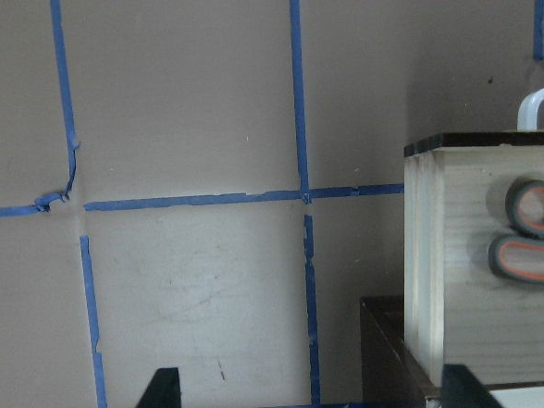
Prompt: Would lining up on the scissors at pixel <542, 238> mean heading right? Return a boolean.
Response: True

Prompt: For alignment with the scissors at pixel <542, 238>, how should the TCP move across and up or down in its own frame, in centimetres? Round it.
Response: Go 19 centimetres to the right and 3 centimetres up.

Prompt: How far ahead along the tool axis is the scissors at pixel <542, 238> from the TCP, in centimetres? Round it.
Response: About 17 centimetres, forward only.

